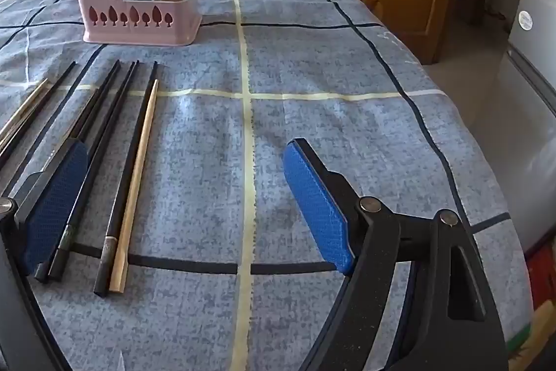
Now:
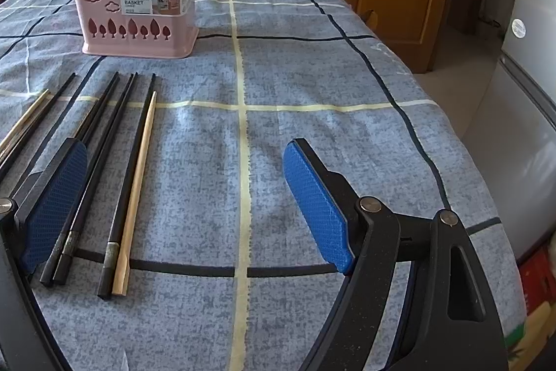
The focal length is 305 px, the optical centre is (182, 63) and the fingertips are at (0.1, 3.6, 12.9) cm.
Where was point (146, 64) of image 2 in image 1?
[148, 52]
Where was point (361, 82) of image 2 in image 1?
[368, 71]
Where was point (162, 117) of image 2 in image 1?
[163, 106]
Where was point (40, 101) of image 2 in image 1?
[39, 91]
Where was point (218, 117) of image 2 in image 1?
[222, 105]
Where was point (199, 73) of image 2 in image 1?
[202, 60]
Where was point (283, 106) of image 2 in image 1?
[289, 95]
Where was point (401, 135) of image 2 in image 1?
[410, 126]
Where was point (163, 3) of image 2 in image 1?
out of view
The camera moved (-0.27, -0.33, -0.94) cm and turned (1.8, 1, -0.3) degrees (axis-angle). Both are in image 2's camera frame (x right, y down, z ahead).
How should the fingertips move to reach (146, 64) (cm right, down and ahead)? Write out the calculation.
Same point in image 1: (148, 52)
Lens distortion: small
With the camera's turn undone = (148, 52) rotated by (-1.8, -1, 0.3) degrees = (143, 61)
Parallax in x = 143 − 146 = -3 px, too small to triangulate
Depth by eye ≈ 35.5 cm
Right of the camera = (x − centre x) × depth ÷ focal length = (146 − 182) × 35.5 ÷ 305 = -4.2 cm
Down from the camera = (y − centre y) × depth ÷ focal length = (64 − 63) × 35.5 ÷ 305 = 0.1 cm
From the fingertips = (right, down, depth) − fingertips = (-4.2, 0.1, 35.5) − (0.1, 3.6, 12.9) = (-4.3, -3.5, 22.6) cm
Between the fingers? no
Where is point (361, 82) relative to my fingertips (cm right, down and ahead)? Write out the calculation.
Same point in image 1: (368, 71)
Lens distortion: too large to triangulate
Depth by eye ≈ 29.2 cm
Right of the camera ≈ 19.5 cm
Down from the camera ≈ 2.0 cm
From the fingertips = (right, down, depth) − fingertips = (19.5, 2.0, 29.2) − (0.1, 3.6, 12.9) = (19.4, -1.6, 16.3) cm
Between the fingers? no
